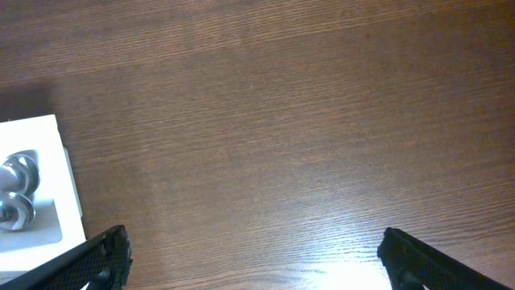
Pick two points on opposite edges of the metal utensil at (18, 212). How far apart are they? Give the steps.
True span ≈ 3.4 cm
Edges: (18, 194), (18, 229)
Span in the image = 229 - 194 = 35 px
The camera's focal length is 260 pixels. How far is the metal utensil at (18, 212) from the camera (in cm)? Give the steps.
Depth = focal length * true span / span in the image = 260 * 3.4 / 35 = 25.3 cm
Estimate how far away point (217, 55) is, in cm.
28.7
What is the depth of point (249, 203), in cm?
29.5
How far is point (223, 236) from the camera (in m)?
0.296
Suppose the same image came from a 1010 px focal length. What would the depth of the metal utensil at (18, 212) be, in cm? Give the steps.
Depth = focal length * true span / span in the image = 1010 * 3.4 / 35 = 98.1 cm
